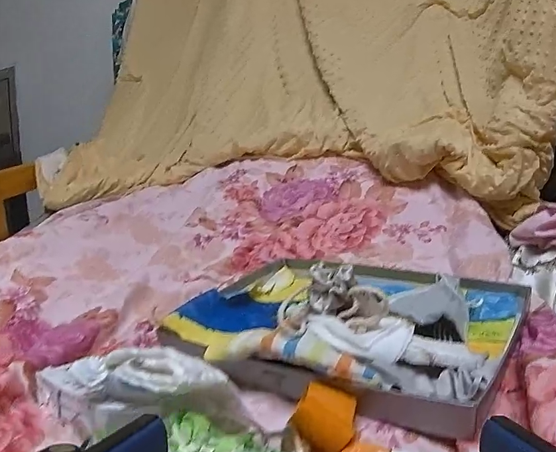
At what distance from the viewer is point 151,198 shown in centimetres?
90.4

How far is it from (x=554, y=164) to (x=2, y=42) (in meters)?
1.87

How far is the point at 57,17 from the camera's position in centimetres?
152.2

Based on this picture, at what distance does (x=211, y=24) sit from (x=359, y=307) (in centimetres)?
102.5

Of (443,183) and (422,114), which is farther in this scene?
(422,114)

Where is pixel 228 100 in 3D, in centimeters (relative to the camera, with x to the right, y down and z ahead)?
(-11.1, -27.8, 106.0)

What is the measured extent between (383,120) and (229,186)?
0.31m

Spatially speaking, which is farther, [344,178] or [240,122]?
[240,122]

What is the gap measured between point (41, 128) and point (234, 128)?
3.284 ft

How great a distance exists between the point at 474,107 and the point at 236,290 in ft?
2.00

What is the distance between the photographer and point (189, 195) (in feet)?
2.98

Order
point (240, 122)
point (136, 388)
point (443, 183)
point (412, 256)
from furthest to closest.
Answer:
1. point (240, 122)
2. point (443, 183)
3. point (412, 256)
4. point (136, 388)

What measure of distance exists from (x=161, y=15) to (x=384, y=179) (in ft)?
2.84

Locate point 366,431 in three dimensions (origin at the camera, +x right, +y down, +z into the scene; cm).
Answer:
(6.8, 16.0, 35.7)

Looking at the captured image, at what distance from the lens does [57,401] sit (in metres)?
0.39

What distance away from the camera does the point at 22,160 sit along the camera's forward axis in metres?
1.68

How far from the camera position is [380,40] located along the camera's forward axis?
1.06m

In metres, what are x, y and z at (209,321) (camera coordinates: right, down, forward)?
(-0.080, 0.109, 0.563)

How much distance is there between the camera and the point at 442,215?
0.78 meters

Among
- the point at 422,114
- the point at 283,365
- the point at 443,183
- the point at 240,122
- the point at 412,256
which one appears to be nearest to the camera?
the point at 283,365

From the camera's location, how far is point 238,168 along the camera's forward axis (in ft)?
3.17

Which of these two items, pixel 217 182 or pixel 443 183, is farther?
pixel 217 182

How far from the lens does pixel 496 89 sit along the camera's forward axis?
864 mm
